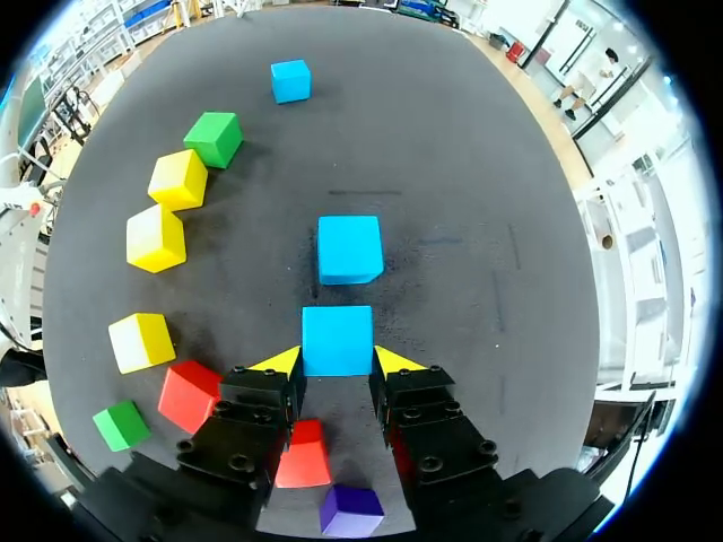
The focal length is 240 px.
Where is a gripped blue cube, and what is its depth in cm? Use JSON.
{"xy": [337, 333], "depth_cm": 9.5}
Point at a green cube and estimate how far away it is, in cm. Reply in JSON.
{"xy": [215, 136], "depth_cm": 12.3}
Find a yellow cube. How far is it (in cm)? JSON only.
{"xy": [154, 232], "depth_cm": 10.2}
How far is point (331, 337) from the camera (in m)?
0.09
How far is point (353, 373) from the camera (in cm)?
9.1
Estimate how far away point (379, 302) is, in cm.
13.9
